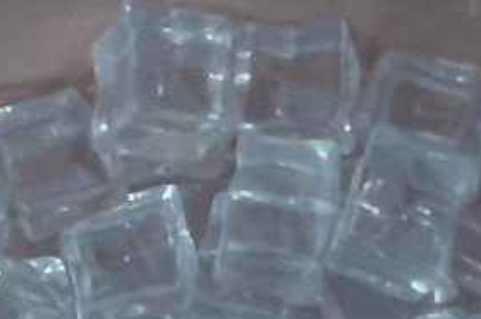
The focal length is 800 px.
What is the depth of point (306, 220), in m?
0.15
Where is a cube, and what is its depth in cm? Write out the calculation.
Pixel: (36, 136)
Edges: (24, 101), (79, 219)
Span in pixels = √((79 - 24)² + (219 - 101)²) = 130 px
True span ≈ 2.5 cm
Depth = focal length · true span / span in pixels = 800 · 2.5 / 130 = 15.4 cm
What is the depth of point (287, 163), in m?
0.15
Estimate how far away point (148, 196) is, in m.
0.16
